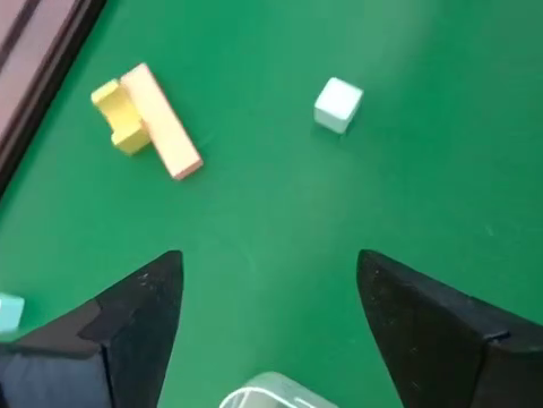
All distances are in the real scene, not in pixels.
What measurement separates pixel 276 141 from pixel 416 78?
0.134m

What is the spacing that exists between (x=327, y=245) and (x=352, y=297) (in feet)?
0.152

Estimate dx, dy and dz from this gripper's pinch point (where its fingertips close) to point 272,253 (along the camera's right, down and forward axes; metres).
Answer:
(-0.001, 0.022, 0.206)

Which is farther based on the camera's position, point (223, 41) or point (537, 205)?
point (223, 41)

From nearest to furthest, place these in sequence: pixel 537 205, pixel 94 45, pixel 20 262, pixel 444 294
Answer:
1. pixel 444 294
2. pixel 537 205
3. pixel 20 262
4. pixel 94 45

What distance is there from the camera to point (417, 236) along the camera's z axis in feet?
1.008

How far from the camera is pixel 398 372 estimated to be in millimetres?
89

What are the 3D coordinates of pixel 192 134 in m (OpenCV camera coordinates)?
(-0.076, -0.067, 0.347)

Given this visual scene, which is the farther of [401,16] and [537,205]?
[401,16]

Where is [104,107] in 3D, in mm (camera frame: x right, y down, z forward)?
(-160, -93, 338)

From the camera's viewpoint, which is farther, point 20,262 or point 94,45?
point 94,45

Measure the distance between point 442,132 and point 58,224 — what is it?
0.364 meters

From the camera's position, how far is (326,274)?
1.011 ft

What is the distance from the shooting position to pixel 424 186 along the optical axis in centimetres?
31.5

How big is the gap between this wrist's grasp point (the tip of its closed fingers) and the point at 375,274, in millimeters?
29

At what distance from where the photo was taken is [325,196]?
0.322m

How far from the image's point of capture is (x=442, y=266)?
30.0cm

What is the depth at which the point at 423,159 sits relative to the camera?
319 millimetres

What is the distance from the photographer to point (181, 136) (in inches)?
13.07

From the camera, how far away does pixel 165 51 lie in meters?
0.369

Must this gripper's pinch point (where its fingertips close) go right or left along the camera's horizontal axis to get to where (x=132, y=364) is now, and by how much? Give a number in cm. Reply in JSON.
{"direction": "left", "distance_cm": 2.7}

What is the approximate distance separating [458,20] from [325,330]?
0.968ft

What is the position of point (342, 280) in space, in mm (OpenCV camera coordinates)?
(57, 63, 306)

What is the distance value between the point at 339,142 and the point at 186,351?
0.226m

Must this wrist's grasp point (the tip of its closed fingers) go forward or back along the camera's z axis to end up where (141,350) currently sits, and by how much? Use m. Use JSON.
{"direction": "back", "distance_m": 0.040}

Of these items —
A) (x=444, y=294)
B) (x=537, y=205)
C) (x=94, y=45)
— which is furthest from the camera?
(x=94, y=45)
